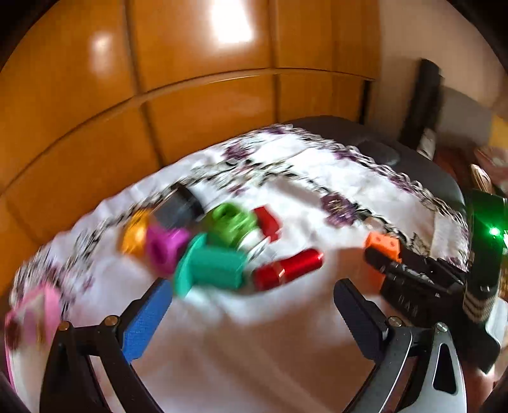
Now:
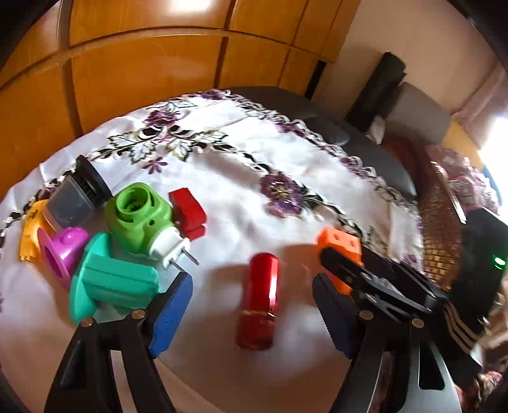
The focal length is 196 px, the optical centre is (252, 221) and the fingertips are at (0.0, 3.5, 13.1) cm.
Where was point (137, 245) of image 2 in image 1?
[229, 243]
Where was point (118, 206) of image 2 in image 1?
[214, 217]
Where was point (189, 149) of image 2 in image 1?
[263, 178]
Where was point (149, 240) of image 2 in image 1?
[238, 240]
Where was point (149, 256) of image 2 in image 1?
[237, 251]
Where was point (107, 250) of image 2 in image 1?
[205, 245]
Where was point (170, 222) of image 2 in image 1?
[254, 229]
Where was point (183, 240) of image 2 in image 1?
[262, 241]
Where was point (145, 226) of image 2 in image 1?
[235, 230]
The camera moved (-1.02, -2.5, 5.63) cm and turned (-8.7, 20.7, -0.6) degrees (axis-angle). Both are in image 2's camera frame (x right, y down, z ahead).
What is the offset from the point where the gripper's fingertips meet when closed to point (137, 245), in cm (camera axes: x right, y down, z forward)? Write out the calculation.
In image 1: (229, 243)
Lens distortion: too large to triangulate
Depth by eye ≈ 11.8 cm
Right of the camera ≈ -8.0 cm
Down from the camera ≈ 1.6 cm
From the fingertips = (right, down, depth) − fingertips = (-8.0, 1.6, 11.8) − (0.0, 3.5, 13.1) = (-8.0, -1.9, -1.3) cm
Between the fingers? no
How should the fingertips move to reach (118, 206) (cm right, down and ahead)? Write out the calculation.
In image 1: (214, 217)
Lens distortion: too large to triangulate
Depth by eye ≈ 11.7 cm
Right of the camera ≈ -9.7 cm
Down from the camera ≈ -1.1 cm
From the fingertips = (right, down, depth) − fingertips = (-9.7, -1.1, 11.7) − (0.0, 3.5, 13.1) = (-9.7, -4.6, -1.4) cm
Between the fingers? no
